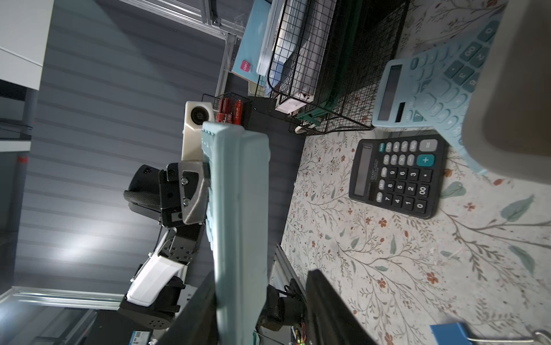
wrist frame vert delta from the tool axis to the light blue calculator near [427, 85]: up 6.2cm
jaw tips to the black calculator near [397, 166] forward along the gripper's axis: 23.7cm
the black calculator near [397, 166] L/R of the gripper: right
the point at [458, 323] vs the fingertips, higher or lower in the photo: lower
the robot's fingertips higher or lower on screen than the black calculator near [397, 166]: lower
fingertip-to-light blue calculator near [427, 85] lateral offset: right 25.0cm
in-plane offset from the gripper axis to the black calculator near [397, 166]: right 22.0cm, down 5.5cm
